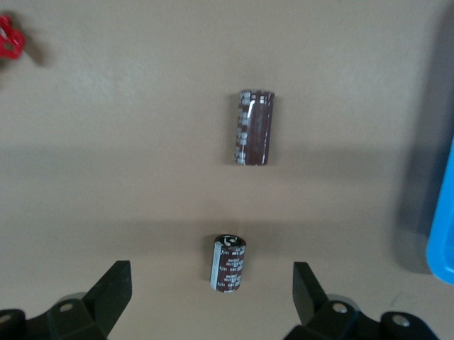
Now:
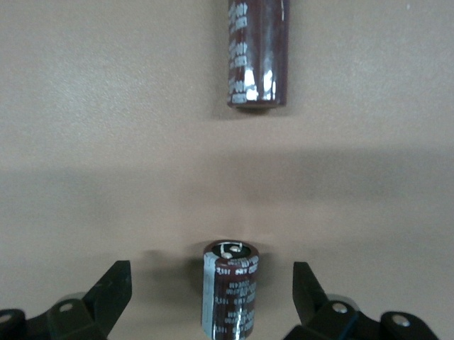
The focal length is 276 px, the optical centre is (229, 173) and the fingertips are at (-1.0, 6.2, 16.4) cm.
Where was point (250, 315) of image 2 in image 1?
[238, 278]
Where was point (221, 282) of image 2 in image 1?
[223, 258]
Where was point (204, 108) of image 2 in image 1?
[220, 157]
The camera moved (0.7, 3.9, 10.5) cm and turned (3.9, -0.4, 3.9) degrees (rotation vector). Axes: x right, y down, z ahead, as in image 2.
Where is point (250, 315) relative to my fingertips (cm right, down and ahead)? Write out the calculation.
Match in image 1: (238, 278)
Lens distortion: small
Without the rotation = (238, 278) rotated by (-3.9, 0.4, -3.9) degrees = (248, 299)
Disparity in y = 299 − 315 = -16 px
Pixels from centre = 299 − 173 = 126 px
Depth = (focal length × move down − pixels from centre × move ahead) / disparity = (276 × 3.9 − 126 × 10.5) / (-16) = (1076.4 − 1323) / (-16) = -246.6 / (-16) = 15.4 cm
Right of the camera = (x − centre x) × depth / focal length = (250 − 229) × 15.4 / 276 = 1.2 cm
Down from the camera = (y − centre y) × depth / focal length = (315 − 173) × 15.4 / 276 = 7.9 cm
Offset = (right, down, depth) − fingertips = (1.2, 7.9, 15.4) − (-1.0, 6.2, 16.4) = (2.2, 1.7, -1.0) cm
Between the fingers? maybe
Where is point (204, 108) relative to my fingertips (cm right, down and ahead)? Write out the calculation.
Match in image 1: (220, 157)
Lens distortion: small
Without the rotation = (220, 157) rotated by (-3.9, 0.4, -3.9) degrees = (222, 176)
Disparity in y = 176 − 108 = 68 px
Pixels from centre = 176 − 173 = 3 px
Depth = (focal length × move down − pixels from centre × move ahead) / disparity = (276 × 3.9 − 3 × 10.5) / 68 = (1076.4 − 31.5) / 68 = 1044.9 / 68 = 15.4 cm
Right of the camera = (x − centre x) × depth / focal length = (204 − 229) × 15.4 / 276 = -1.4 cm
Down from the camera = (y − centre y) × depth / focal length = (108 − 173) × 15.4 / 276 = -3.6 cm
Offset = (right, down, depth) − fingertips = (-1.4, -3.6, 15.4) − (-1.0, 6.2, 16.4) = (-0.4, -9.8, -1.0) cm
Between the fingers? no
